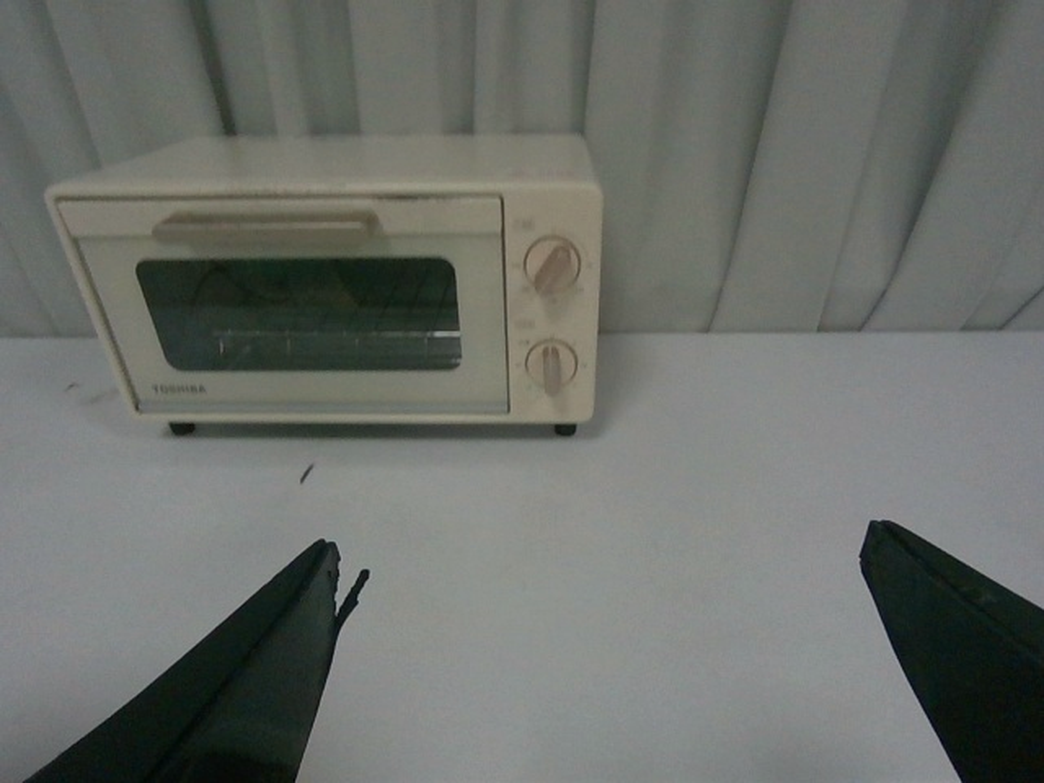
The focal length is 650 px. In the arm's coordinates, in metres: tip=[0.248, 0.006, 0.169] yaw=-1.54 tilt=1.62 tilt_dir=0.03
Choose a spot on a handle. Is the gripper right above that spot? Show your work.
Handle: pixel (186, 227)
Going straight down, the gripper lands: below the picture
Gap right in the picture ~ -0.228 m
Gap up in the picture ~ 0.348 m
Picture right, in the arm's axes = (cos(yaw), sin(yaw)) = (cos(-1.54), sin(-1.54)) = (0.031, -1.000)
Picture up, in the arm's axes = (-sin(yaw), cos(yaw)) = (1.000, 0.031)
Move = gap right * picture right + gap up * picture up = -0.228 * (0.031, -1.000) + 0.348 * (1.000, 0.031) = (0.341, 0.239) m
Target = tip + move = (0.248, 0.006) + (0.341, 0.239) = (0.589, 0.245) m
Distance to move = sqrt(0.341**2 + 0.239**2) = 0.416 m
Lined up (within 0.02 m)? 0.416 >= 0.02, so no
